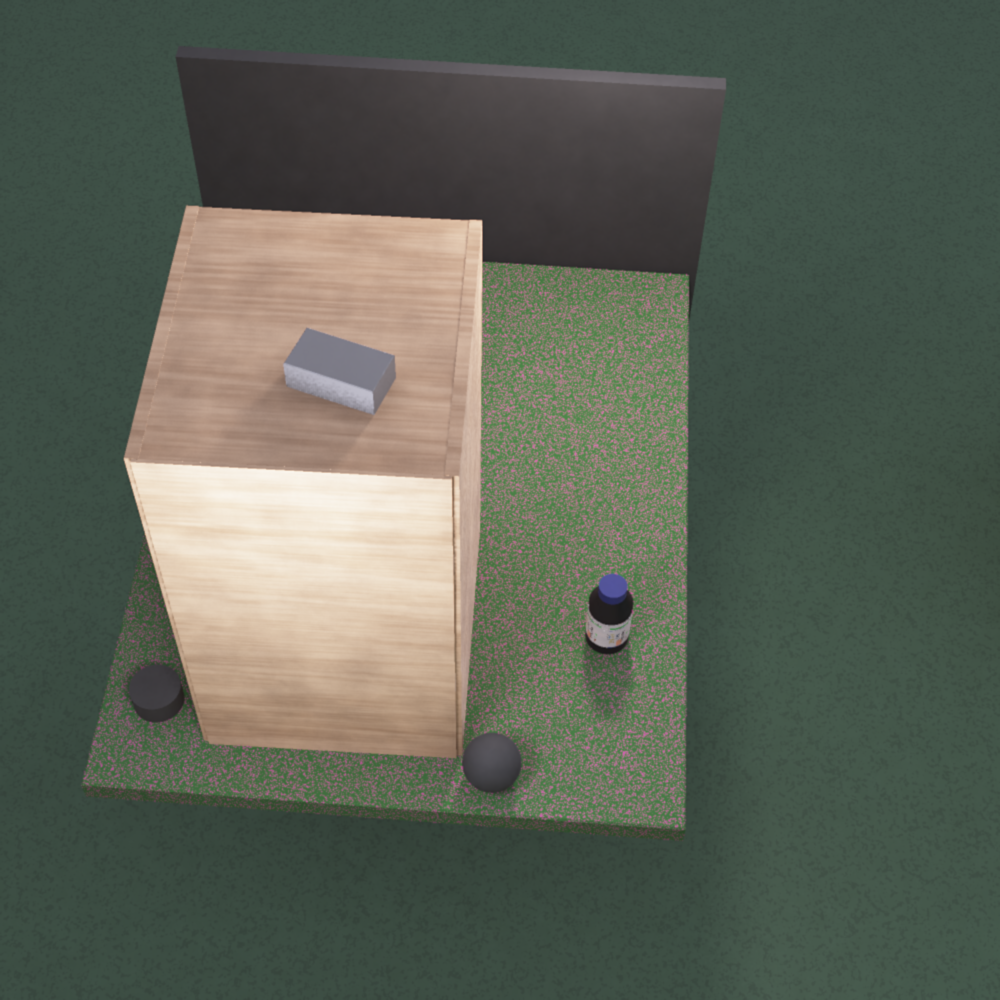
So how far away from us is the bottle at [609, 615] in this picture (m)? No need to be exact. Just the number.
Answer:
1.7
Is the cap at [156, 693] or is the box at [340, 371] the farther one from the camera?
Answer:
cap
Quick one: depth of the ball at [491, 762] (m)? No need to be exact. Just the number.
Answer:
1.6
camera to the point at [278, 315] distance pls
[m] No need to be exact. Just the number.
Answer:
1.4
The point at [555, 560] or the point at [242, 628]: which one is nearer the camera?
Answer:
point at [242, 628]
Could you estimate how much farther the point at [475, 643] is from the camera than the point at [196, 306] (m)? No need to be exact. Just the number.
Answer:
0.4
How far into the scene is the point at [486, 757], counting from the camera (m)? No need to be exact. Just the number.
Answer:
1.6
